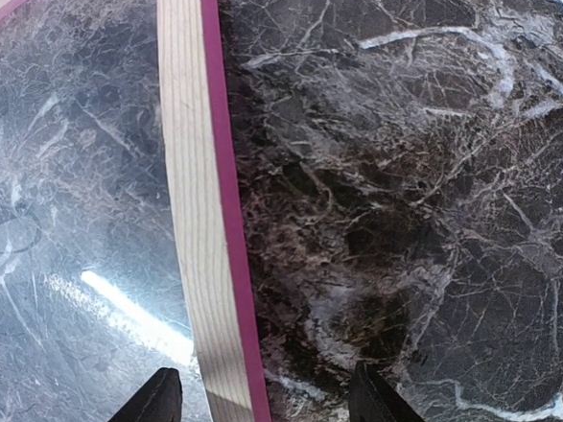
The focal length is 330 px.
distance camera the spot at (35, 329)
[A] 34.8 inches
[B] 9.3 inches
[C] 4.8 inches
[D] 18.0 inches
C
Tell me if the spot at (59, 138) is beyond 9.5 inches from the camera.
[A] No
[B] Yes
A
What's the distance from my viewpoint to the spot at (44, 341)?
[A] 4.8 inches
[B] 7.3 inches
A
